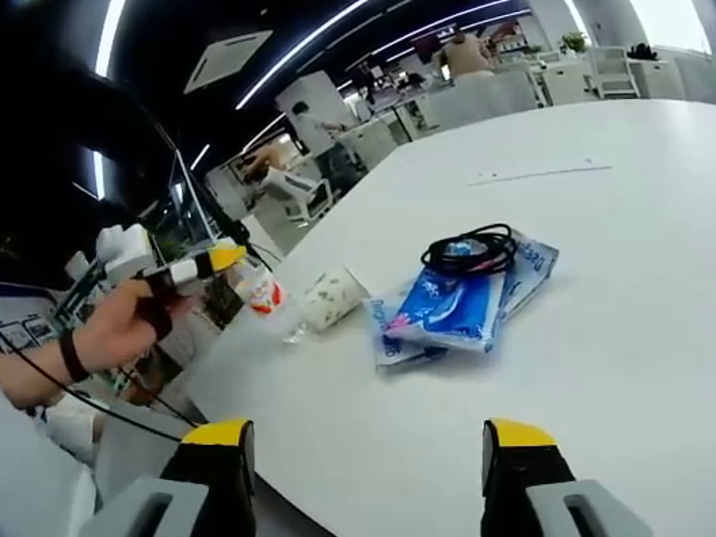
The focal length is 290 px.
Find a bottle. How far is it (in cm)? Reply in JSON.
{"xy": [258, 289], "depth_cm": 36.7}
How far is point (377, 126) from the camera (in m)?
3.39
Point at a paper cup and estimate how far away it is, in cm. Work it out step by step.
Pixel: (336, 293)
Endpoints: (305, 320), (354, 277)
Size in pixels = sqrt((354 - 305)^2 + (320 - 277)^2) = 65 px
Real size: about 8.4 cm
Distance = focal length * real size / size in pixels = 290 * 8.4 / 65 = 37.5 cm
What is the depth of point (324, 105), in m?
4.25
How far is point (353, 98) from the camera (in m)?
4.25
